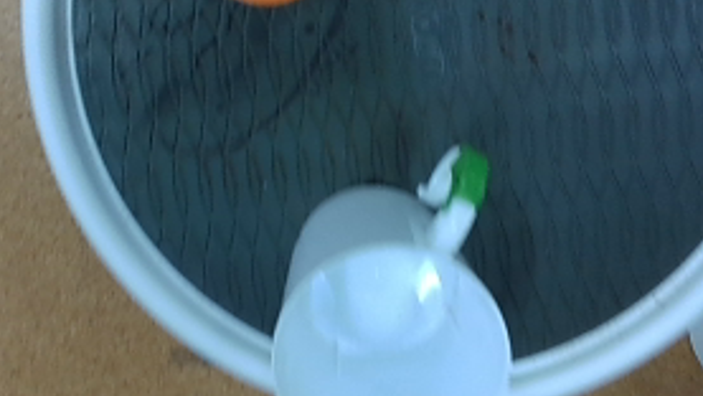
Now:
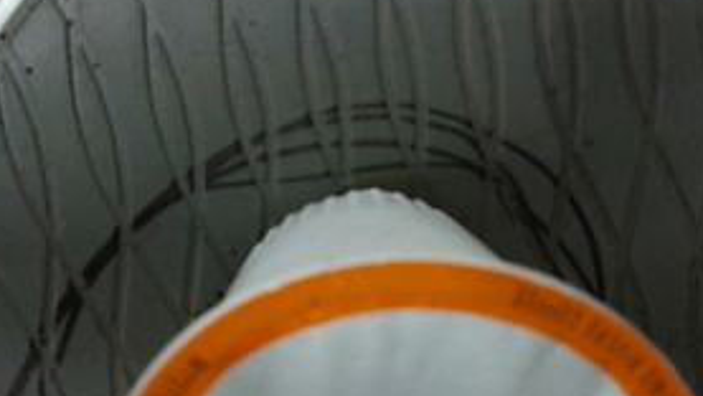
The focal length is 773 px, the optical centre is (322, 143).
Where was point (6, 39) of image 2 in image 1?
out of view
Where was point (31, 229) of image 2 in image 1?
out of view
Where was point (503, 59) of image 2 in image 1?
out of view
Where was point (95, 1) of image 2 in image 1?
out of view
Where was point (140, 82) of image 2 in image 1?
out of view
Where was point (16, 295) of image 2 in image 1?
out of view
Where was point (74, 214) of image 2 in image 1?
out of view
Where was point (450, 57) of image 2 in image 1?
out of view
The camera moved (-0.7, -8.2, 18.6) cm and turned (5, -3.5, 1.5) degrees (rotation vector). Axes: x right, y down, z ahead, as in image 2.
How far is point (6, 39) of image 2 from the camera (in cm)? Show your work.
In image 1: out of view, so can't triangulate
Estimated depth ≈ 10.0 cm
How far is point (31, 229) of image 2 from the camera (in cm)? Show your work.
In image 1: out of view, so can't triangulate
Estimated depth ≈ 10.6 cm
